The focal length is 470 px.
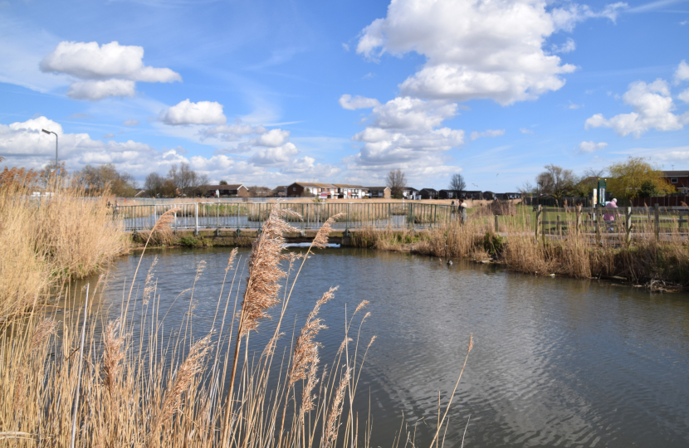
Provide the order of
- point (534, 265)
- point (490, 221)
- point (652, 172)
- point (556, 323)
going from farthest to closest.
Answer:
point (652, 172) > point (490, 221) > point (534, 265) > point (556, 323)

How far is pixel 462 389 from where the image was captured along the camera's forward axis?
5.21 metres

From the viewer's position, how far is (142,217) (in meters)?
20.7

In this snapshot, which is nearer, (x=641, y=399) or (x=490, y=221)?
(x=641, y=399)

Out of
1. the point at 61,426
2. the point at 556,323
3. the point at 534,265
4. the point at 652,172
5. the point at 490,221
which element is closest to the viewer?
the point at 61,426

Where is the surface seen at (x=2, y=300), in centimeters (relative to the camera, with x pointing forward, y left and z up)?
(595, 432, -97)

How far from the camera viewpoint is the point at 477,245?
15.9 metres

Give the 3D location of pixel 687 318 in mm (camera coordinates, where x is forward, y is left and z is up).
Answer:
(8117, -5916, -1624)

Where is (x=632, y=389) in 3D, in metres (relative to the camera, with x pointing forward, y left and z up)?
(5.21, -3.18, -1.83)

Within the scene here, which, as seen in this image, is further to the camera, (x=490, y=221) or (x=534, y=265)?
(x=490, y=221)

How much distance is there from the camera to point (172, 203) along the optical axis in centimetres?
2353

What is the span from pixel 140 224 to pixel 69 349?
18.1m

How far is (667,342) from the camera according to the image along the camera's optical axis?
269 inches

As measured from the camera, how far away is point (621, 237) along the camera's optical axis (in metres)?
12.0

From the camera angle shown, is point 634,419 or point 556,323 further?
point 556,323

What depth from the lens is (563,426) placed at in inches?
175

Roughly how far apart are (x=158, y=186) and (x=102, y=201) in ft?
236

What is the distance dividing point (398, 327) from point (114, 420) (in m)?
5.42

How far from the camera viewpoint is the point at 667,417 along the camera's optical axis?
460cm

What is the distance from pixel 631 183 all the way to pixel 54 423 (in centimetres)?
5614

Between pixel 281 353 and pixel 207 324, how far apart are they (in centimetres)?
176

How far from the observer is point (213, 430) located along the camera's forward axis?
2377 mm

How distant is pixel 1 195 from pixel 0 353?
4940 mm
